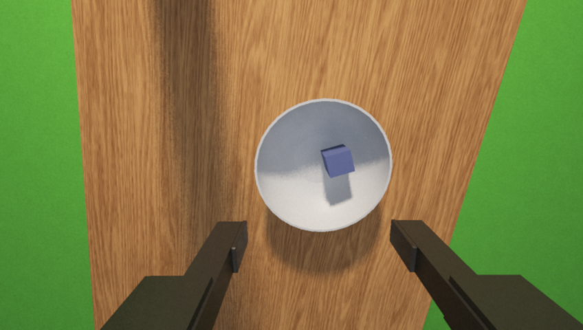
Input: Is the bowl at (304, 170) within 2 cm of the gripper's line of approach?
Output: No.
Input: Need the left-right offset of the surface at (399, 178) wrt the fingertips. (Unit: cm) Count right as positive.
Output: 15.1
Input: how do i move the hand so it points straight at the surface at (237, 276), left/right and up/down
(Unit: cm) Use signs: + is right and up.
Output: -11.1, -23.3
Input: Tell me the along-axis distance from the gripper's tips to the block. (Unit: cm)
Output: 22.4
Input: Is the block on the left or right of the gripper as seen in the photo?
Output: right
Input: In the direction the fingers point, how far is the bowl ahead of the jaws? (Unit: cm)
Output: 26.8
